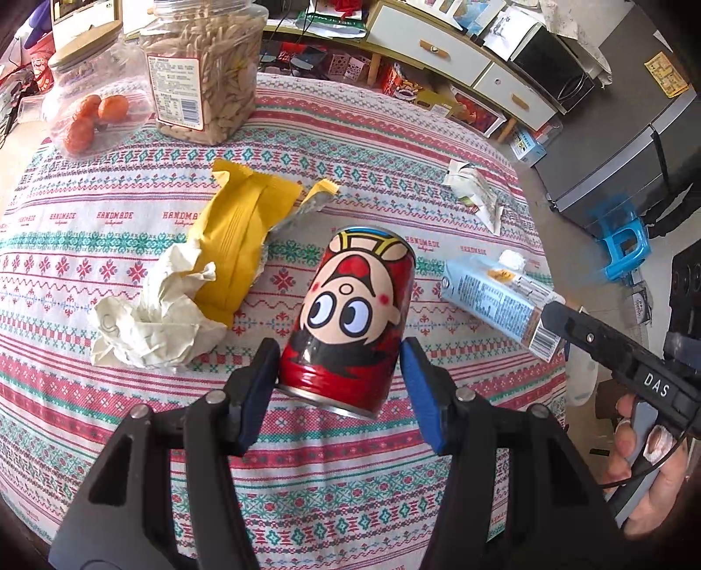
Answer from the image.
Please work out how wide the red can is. About 4.5 centimetres
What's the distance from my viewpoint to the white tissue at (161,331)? About 11.2 centimetres
